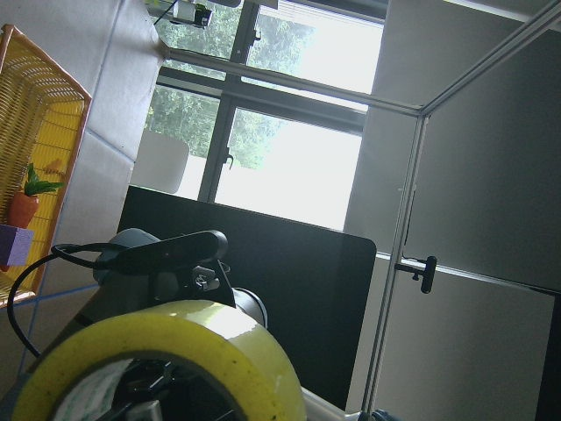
Q: From where this photo was taken, how far away is the spot at (5, 102)?
1. 63.6 cm
2. 43.4 cm
3. 93.2 cm
4. 136.7 cm
A: 1
Q: From where this photo was taken, how far away is the spot at (96, 181)?
1. 68.8 cm
2. 171.6 cm
3. 108.7 cm
A: 3
Q: From where this photo was taken, how far away is the spot at (19, 20)?
1. 174.4 cm
2. 64.2 cm
3. 287.6 cm
4. 105.8 cm
A: 2
Q: From where this photo was taken, how far away is the spot at (77, 88)?
1. 74.1 cm
2. 158.6 cm
A: 1
